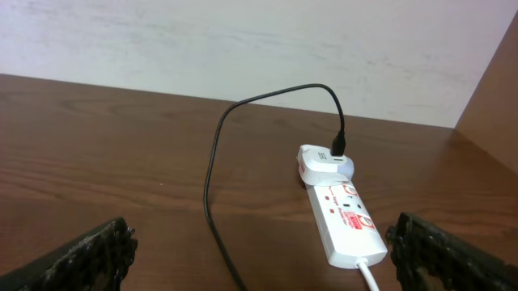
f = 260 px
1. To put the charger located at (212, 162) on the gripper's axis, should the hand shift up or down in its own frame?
down
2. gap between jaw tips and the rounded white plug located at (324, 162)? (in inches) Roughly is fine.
about 10 inches
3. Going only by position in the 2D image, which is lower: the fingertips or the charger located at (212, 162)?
the fingertips
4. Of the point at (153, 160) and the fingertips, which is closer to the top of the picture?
the point at (153, 160)
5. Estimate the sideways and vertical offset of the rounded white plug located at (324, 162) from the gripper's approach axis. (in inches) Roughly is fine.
right: 3 inches / down: 4 inches
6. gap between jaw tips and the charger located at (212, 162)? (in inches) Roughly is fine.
about 11 inches
